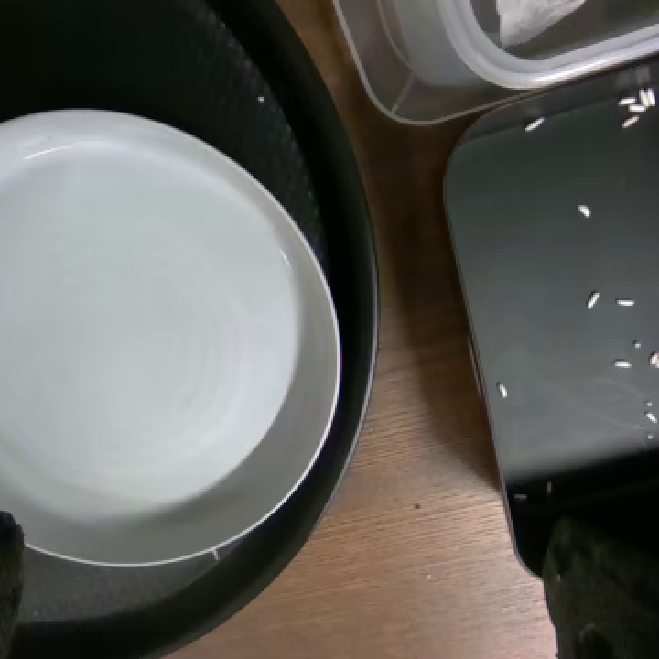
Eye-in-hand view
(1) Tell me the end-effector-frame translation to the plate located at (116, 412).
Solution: left: 2.8 in, down: 2.7 in and forward: 5.8 in
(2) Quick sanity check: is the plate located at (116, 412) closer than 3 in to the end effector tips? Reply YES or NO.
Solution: NO
